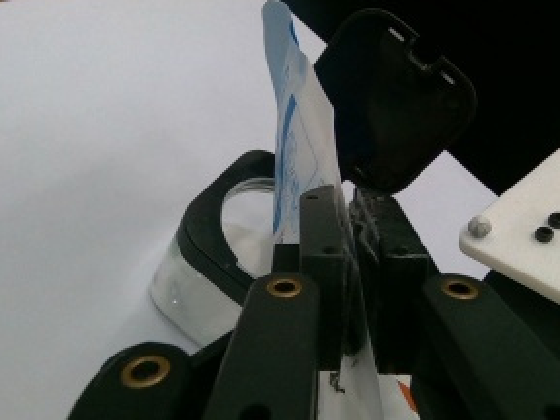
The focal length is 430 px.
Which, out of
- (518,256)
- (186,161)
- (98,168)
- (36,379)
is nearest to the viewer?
(518,256)

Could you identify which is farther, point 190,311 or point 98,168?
point 98,168

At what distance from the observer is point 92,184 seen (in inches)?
10.21

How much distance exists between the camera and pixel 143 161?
0.284 metres

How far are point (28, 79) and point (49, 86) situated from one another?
0.49 inches

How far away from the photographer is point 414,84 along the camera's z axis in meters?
0.191

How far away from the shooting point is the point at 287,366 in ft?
0.187

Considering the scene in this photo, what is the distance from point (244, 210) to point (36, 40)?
0.605ft

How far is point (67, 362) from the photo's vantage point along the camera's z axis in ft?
0.670

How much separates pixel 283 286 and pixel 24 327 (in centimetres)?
18.1

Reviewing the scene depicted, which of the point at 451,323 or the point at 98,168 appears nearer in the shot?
the point at 451,323

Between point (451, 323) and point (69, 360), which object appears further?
point (69, 360)

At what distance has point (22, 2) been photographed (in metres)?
0.313

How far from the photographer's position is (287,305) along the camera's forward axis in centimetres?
7.0

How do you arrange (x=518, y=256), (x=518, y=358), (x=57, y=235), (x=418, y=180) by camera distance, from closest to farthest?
1. (x=518, y=358)
2. (x=518, y=256)
3. (x=57, y=235)
4. (x=418, y=180)

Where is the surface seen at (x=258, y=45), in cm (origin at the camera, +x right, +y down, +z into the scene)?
(-2.0, -15.8, 41.1)

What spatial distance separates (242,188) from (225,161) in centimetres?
11.1

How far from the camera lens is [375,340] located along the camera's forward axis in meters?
0.083

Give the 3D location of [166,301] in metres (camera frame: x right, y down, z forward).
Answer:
(-0.059, 0.048, 0.223)

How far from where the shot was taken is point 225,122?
0.336 meters

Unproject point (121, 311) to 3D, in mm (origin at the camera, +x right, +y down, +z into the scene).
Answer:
(-83, 54, 227)

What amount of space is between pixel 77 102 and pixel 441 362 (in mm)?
287

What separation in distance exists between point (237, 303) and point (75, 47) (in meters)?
0.237
